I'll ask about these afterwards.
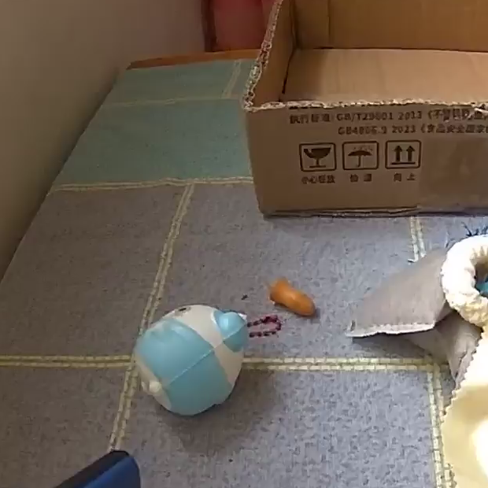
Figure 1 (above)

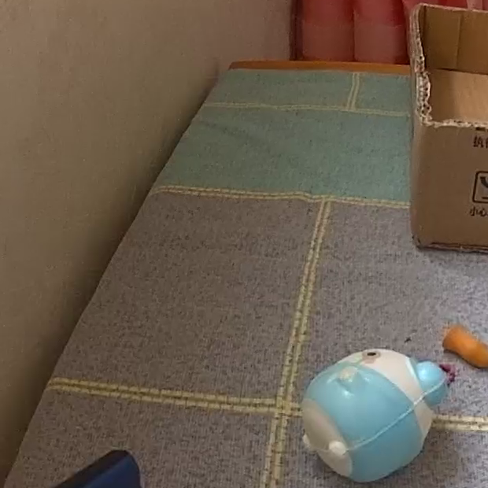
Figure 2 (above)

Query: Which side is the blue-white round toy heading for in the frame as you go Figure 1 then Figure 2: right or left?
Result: right
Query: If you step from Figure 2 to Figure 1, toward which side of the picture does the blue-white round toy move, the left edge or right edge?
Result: left edge
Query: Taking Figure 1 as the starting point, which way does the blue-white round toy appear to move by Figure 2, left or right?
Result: right
